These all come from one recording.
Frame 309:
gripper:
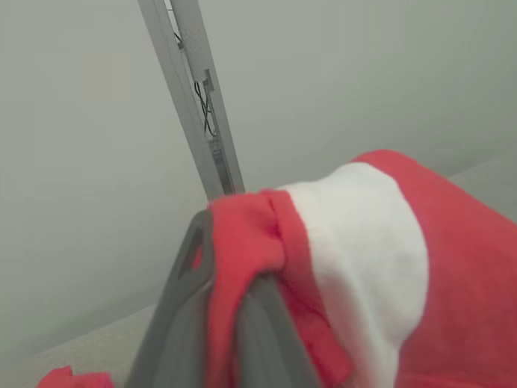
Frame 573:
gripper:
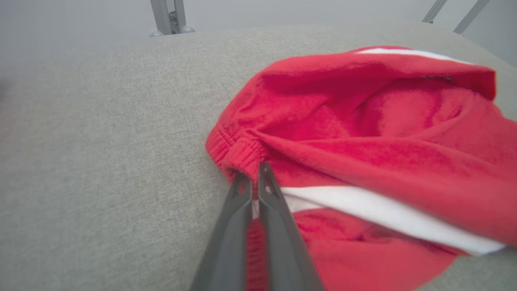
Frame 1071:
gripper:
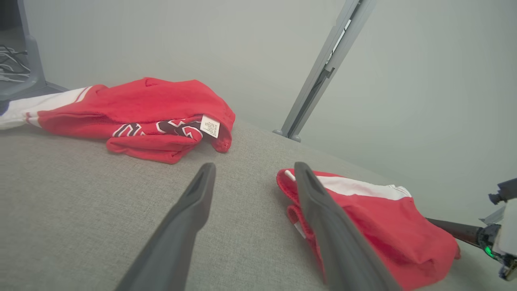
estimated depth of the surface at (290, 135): 747 mm.
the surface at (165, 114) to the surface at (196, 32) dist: 437 mm.
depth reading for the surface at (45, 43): 647 mm.
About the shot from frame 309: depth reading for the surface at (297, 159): 644 mm.
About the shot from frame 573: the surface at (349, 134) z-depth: 135 mm.
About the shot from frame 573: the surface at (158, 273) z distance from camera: 93 mm.
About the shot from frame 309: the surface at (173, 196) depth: 589 mm.
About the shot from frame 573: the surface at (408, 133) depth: 126 mm.
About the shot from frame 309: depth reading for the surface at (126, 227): 588 mm.
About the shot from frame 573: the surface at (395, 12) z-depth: 708 mm.
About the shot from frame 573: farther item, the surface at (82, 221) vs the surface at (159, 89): The surface at (159, 89).
